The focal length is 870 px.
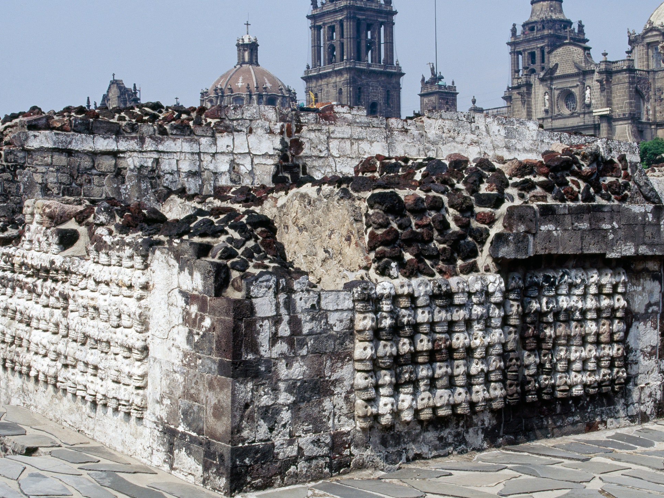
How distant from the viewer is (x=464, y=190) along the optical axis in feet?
21.8

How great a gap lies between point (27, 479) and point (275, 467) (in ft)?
4.67

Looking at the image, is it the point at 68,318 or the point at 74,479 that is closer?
the point at 74,479

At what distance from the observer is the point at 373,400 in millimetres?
5618

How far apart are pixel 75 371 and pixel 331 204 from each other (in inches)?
90.0

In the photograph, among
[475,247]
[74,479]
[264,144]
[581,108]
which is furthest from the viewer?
[581,108]

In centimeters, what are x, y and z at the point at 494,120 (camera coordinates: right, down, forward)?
(268, -213, 1438)

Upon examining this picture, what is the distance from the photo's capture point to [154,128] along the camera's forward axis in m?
11.2

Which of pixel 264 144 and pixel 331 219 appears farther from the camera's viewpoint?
pixel 264 144

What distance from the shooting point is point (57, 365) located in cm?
681

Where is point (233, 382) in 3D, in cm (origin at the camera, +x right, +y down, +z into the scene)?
(-57, 78, 510)

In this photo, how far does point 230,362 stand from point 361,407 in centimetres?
98

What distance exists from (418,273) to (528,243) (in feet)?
3.08

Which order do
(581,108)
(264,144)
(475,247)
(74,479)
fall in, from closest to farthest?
1. (74,479)
2. (475,247)
3. (264,144)
4. (581,108)

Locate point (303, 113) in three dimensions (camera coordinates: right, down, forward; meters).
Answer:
(-0.41, -1.93, 12.40)

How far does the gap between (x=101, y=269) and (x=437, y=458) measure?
107 inches

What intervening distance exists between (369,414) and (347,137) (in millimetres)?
7449

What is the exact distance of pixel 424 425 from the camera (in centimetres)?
589

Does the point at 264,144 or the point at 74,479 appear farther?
the point at 264,144

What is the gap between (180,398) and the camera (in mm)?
5495

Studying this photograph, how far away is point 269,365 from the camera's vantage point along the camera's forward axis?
5235 millimetres

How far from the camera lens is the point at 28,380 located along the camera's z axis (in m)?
7.33

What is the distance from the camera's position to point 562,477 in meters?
5.50
